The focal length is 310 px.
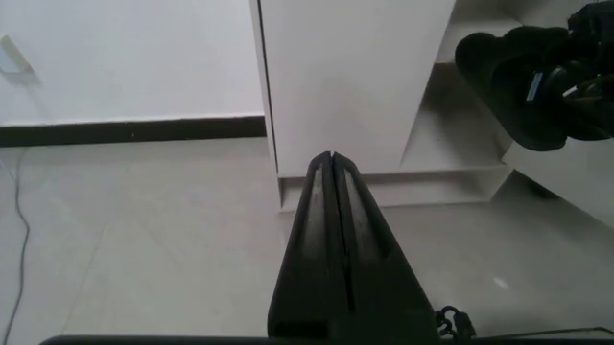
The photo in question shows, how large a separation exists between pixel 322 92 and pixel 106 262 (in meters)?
0.482

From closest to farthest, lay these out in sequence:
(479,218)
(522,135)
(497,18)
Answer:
(522,135), (497,18), (479,218)

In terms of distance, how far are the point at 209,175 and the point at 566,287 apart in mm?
700

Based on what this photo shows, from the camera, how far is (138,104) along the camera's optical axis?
0.639 metres

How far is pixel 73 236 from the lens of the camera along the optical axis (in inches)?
22.83

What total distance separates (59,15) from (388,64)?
1.765ft

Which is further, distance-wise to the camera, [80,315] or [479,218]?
[479,218]

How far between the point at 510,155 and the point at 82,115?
83.2cm

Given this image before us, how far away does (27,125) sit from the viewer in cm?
65.4

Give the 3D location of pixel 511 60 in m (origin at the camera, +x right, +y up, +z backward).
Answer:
(0.216, 0.121, -0.320)

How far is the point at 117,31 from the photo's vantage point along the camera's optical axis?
533mm

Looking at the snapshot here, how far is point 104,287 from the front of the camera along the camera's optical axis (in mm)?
528

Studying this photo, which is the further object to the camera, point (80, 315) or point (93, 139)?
point (93, 139)

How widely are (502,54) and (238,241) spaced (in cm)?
48.6

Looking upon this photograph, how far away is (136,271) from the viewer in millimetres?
542

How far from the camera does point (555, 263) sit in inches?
22.35

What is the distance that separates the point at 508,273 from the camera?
0.555m

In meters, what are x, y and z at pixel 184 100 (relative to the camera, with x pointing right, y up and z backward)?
(-0.245, 0.158, -0.638)

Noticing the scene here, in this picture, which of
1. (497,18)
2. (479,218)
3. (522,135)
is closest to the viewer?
(522,135)

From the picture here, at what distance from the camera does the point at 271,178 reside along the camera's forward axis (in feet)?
2.148

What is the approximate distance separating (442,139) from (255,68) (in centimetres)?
37.6

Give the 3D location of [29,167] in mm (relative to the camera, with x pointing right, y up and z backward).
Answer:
(-591, 21, -664)

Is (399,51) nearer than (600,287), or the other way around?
(399,51)
